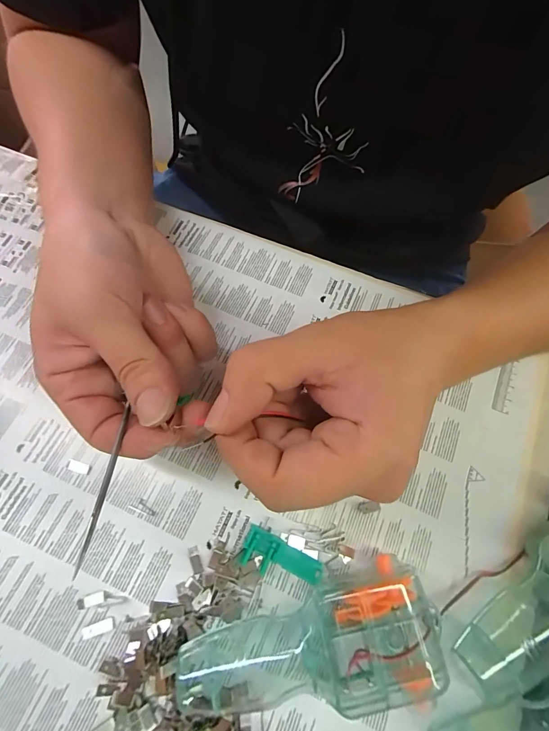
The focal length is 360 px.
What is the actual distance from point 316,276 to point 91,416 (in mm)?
179

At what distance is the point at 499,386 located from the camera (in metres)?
0.239

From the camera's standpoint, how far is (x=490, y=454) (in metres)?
0.224

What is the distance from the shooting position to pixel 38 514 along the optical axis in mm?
204

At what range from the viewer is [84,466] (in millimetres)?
214

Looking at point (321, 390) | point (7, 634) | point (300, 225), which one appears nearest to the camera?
point (321, 390)

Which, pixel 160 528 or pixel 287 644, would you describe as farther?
pixel 160 528

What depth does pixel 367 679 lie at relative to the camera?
0.533 feet

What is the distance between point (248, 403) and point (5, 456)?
176mm

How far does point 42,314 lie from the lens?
164 millimetres

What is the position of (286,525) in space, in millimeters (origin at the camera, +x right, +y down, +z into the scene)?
(7, 91, 205)

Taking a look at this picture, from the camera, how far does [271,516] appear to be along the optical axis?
0.207 m

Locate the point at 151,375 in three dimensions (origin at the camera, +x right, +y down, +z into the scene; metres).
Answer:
(-0.052, 0.004, 0.153)

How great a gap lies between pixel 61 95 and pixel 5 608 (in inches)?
12.26

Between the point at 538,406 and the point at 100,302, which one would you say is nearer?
the point at 100,302

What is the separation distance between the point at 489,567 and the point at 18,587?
10.06 inches

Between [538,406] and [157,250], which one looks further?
[538,406]

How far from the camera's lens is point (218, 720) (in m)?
0.166

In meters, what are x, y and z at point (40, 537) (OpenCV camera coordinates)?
(-0.130, 0.096, 0.199)

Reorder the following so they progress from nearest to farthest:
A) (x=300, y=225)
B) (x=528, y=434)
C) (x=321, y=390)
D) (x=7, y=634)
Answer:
(x=321, y=390) → (x=7, y=634) → (x=528, y=434) → (x=300, y=225)

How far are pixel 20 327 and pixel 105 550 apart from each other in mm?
159

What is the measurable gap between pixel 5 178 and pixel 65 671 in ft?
1.137

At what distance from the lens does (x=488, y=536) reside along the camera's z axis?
20.5 centimetres
